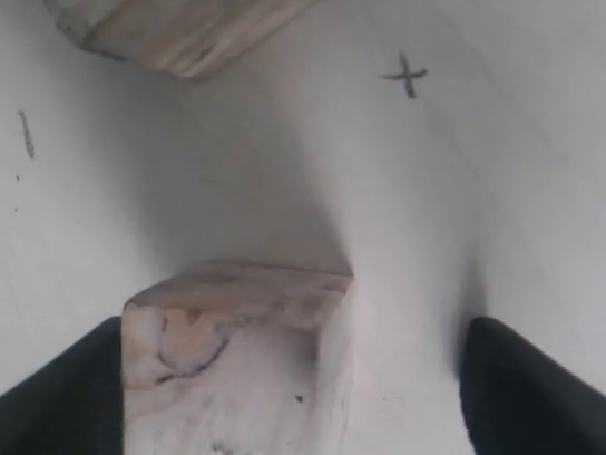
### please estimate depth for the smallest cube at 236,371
3.7in

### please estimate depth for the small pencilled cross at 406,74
4.7in

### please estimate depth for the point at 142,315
3.9in

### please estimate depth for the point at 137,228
5.8in

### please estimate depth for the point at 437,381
5.2in

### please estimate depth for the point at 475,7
4.5in

